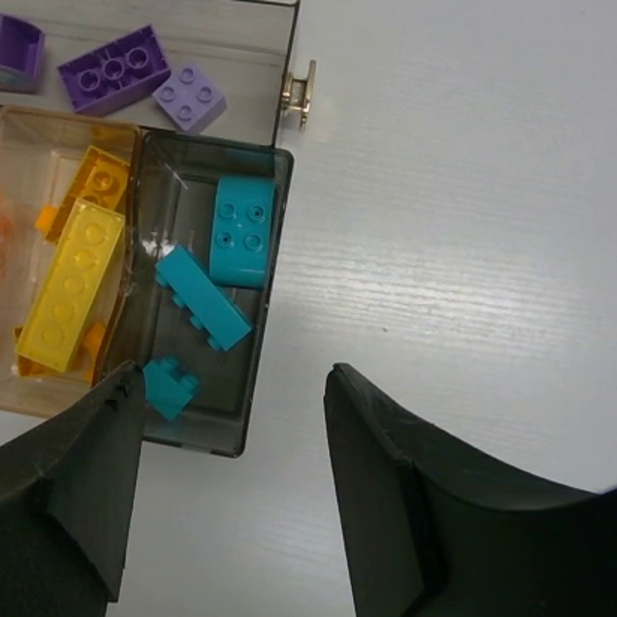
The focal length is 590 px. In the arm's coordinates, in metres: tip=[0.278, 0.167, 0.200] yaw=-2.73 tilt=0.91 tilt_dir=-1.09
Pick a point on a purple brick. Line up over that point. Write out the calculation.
Purple brick: pixel (119, 74)
Where the gripper would land: (262, 349)
Offset right in the image ≈ -0.088 m
Offset up in the image ≈ 0.168 m
Image right, in the arm's axes = (cos(yaw), sin(yaw)) = (cos(-2.73), sin(-2.73)) = (-0.916, -0.400)
Image up, in the arm's axes = (-sin(yaw), cos(yaw)) = (0.400, -0.916)
Move = offset right × image right + offset up × image up = -0.088 × (-0.916, -0.400) + 0.168 × (0.400, -0.916) = (0.148, -0.119) m
Goal = tip + move = (0.278, 0.167) + (0.148, -0.119) = (0.426, 0.048) m
Length of the move = √(0.148² + (-0.119)²) = 0.190 m
Lined up already (within 0.02 m)? 0.190 ≥ 0.02, so no
